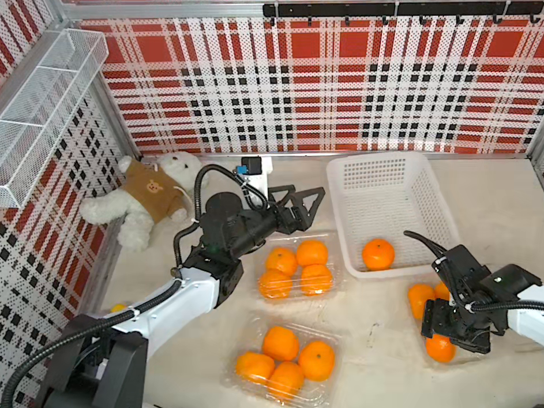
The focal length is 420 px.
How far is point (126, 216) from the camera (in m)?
1.02
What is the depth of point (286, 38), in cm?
99.5
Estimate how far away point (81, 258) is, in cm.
101.2
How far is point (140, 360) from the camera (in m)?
0.45
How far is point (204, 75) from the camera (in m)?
1.07
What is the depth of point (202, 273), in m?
0.63
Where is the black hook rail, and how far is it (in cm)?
(308, 10), 89.3 cm
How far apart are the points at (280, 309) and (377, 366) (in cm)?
23.8
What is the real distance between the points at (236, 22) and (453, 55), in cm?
52.5
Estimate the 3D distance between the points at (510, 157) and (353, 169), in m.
0.51
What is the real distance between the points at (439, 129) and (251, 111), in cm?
54.4
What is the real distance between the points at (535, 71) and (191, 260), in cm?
94.6
